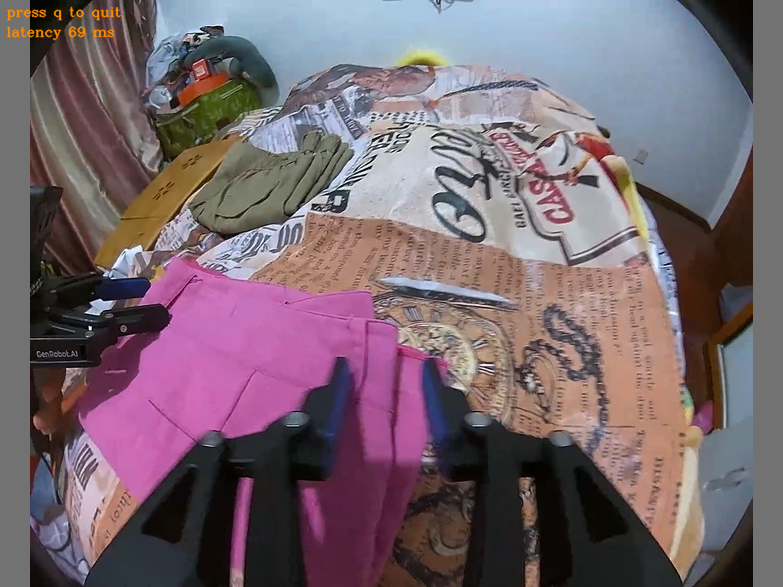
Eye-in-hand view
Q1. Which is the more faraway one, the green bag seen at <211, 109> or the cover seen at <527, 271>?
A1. green bag

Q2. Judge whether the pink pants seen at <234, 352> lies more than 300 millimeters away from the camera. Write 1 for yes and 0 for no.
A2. 0

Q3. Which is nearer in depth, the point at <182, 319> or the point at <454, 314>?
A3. point at <182, 319>

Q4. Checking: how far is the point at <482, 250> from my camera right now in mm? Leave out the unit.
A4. 249

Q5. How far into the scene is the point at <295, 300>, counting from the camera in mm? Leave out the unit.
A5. 168

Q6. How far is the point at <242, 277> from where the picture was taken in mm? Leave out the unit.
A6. 216

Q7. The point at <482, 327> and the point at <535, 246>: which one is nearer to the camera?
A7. point at <482, 327>

